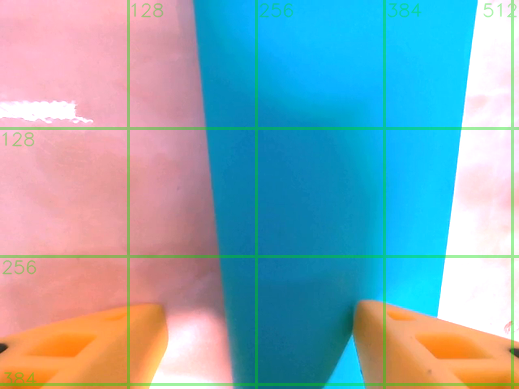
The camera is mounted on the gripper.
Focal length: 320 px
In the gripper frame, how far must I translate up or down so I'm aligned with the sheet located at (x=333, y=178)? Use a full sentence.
For the arm to point straight at the sheet located at (x=333, y=178), its up/down shift in the gripper's own frame is 0.037 meters up.

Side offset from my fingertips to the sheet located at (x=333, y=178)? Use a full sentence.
The off-center distance of the sheet located at (x=333, y=178) from the gripper centerline is 0.021 meters right.

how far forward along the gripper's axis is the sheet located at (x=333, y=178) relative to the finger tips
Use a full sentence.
Ignoring sideways offset, the sheet located at (x=333, y=178) is ahead of the fingertips along the gripper's axis by 0.014 meters.

